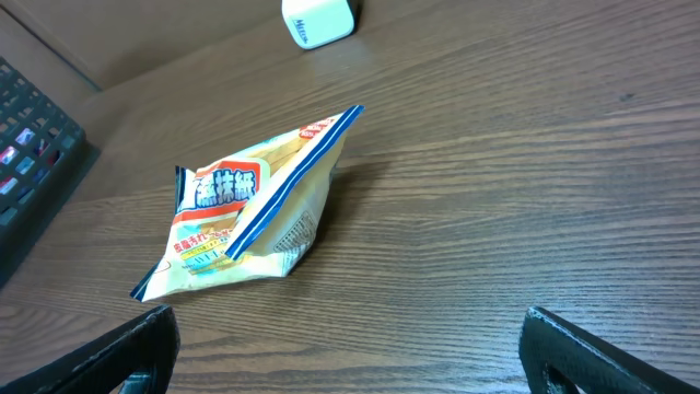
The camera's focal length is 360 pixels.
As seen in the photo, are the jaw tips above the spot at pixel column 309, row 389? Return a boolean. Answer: true
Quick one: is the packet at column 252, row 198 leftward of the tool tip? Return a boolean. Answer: true
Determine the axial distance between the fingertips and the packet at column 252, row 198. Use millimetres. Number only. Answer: 147
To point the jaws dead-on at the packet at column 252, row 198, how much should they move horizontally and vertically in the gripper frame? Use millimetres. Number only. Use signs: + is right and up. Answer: [-65, -31]
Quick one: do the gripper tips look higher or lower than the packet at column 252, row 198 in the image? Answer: lower
